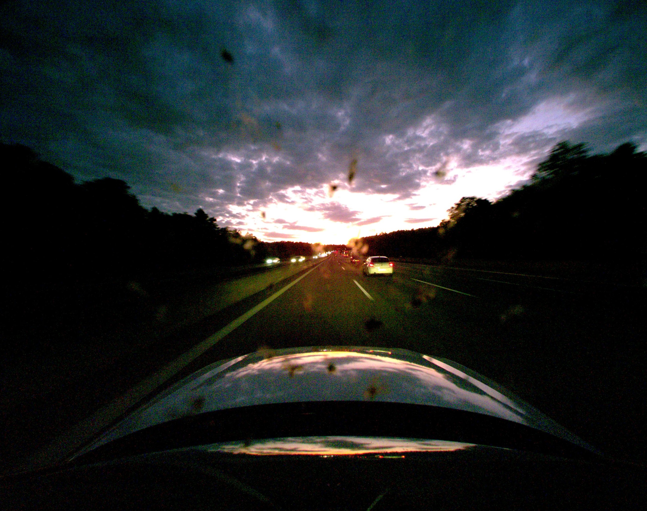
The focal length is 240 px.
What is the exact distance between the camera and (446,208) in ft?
211

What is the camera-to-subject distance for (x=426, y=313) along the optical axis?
6.05m

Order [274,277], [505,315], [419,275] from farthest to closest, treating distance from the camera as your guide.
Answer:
[419,275], [274,277], [505,315]

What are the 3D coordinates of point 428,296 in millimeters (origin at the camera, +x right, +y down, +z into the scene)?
(3451, 1450, 8302)

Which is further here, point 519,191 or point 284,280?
point 519,191

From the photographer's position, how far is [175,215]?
248ft

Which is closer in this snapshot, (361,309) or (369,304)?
(361,309)

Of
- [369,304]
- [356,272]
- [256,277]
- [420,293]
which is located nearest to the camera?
[369,304]

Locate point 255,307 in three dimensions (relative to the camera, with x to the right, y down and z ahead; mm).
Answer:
(-2160, 1551, 7186)

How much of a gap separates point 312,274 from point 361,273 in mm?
3821

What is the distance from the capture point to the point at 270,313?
6399mm

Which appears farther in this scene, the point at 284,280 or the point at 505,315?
the point at 284,280

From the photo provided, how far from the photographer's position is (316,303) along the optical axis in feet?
25.0

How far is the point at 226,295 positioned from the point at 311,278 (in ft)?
27.5

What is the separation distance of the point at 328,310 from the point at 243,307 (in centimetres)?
265

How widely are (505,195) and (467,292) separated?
63172 mm

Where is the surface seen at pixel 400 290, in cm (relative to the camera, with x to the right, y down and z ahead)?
(296, 147, 995)

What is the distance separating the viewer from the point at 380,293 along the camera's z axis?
927cm

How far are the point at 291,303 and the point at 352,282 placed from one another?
20.3ft

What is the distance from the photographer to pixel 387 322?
5291 millimetres

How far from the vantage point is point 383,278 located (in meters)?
15.0

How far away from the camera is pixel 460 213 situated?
58232mm

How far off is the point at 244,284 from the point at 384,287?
6031mm
